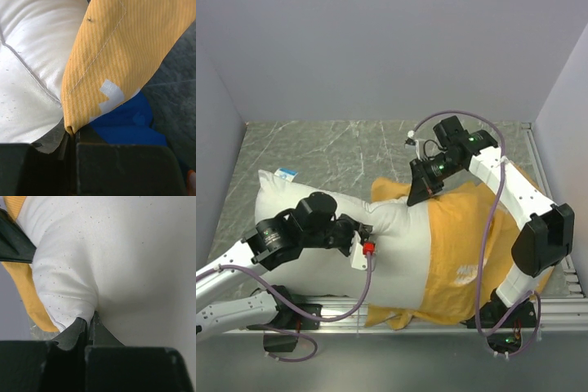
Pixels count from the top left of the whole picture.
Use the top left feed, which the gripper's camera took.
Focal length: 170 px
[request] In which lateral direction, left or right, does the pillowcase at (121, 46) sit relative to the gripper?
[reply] The pillowcase at (121, 46)? right.
